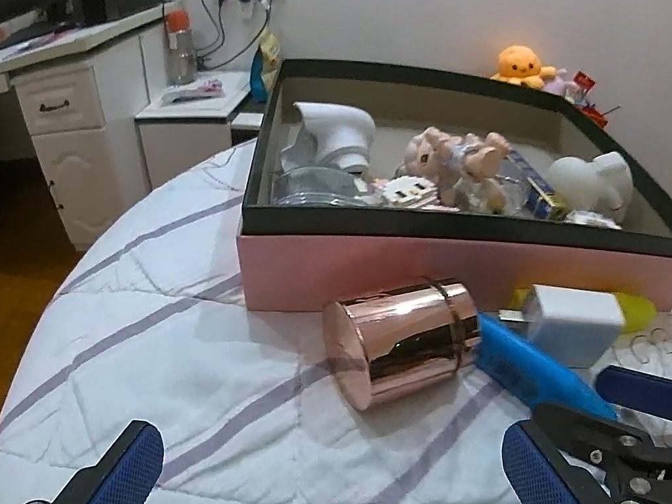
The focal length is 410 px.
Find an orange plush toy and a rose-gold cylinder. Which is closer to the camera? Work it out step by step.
Orange plush toy: pixel (522, 67), depth ~ 95.0 cm
Rose-gold cylinder: pixel (403, 340), depth ~ 14.4 cm
Comparison: 14.4 < 95.0
Closer to the camera: rose-gold cylinder
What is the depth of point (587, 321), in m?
0.159
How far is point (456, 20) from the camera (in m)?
1.020
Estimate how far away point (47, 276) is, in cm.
116.1
